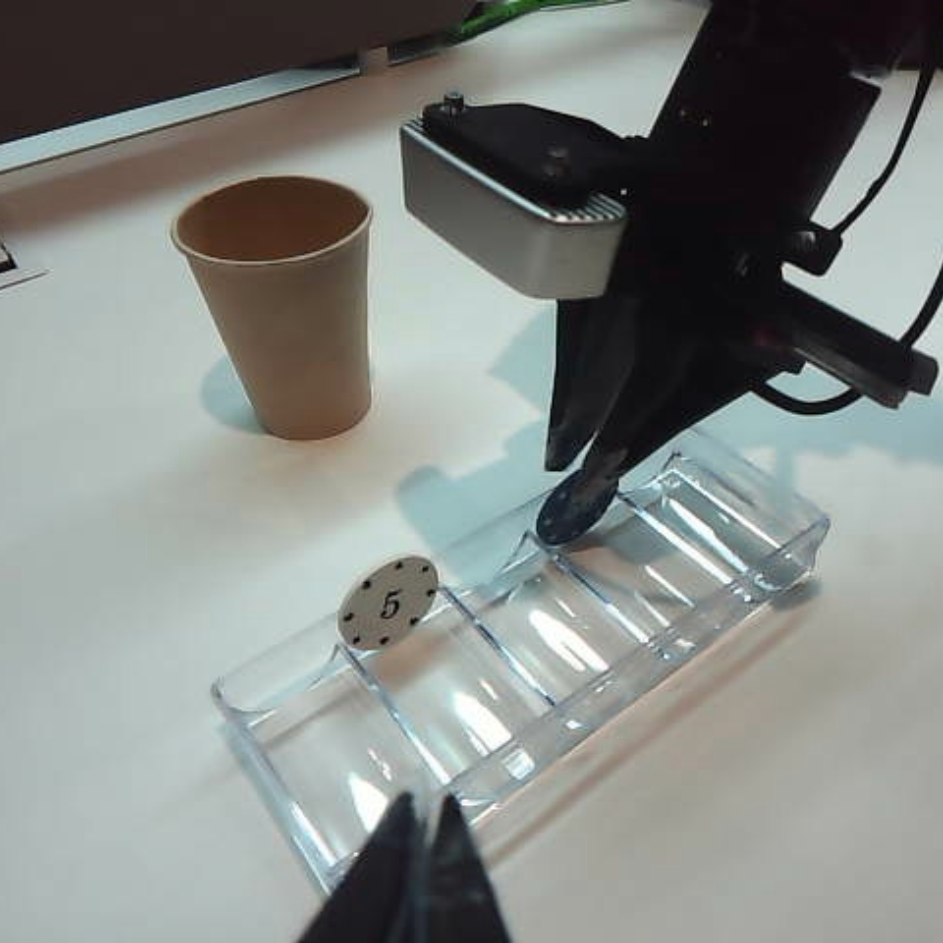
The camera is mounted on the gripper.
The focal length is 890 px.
Give the lateral move that would center the gripper on the chip.
A. 3 centimeters left
B. 3 centimeters right
B. 3 centimeters right
please estimate depth for the chip
A. 33 centimeters
B. 21 centimeters
C. 50 centimeters
D. 76 centimeters
A. 33 centimeters
